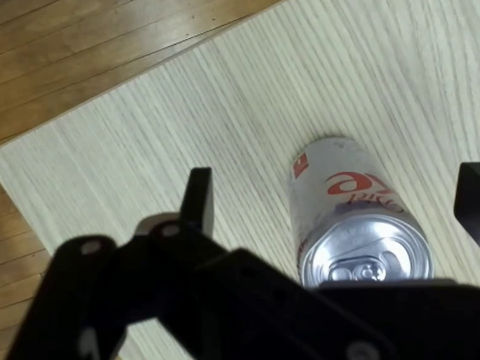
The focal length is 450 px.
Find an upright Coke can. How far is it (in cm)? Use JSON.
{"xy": [354, 214], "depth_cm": 18.1}
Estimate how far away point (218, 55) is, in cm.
26.7
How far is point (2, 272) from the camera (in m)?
1.156
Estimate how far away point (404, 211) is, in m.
0.189
